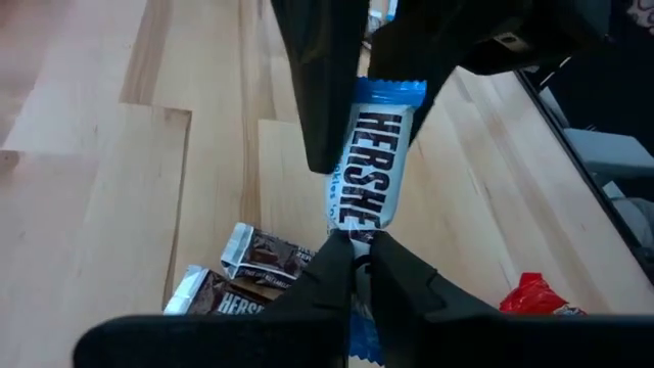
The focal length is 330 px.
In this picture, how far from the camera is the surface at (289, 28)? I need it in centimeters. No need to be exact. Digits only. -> 11
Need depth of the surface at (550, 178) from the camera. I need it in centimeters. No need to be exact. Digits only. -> 31
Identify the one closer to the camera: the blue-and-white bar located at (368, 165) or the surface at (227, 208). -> blue-and-white bar located at (368, 165)
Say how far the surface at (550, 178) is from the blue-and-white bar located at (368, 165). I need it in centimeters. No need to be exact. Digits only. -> 28
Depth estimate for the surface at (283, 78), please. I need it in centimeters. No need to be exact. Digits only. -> 27
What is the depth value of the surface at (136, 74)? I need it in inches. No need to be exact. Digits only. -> 9
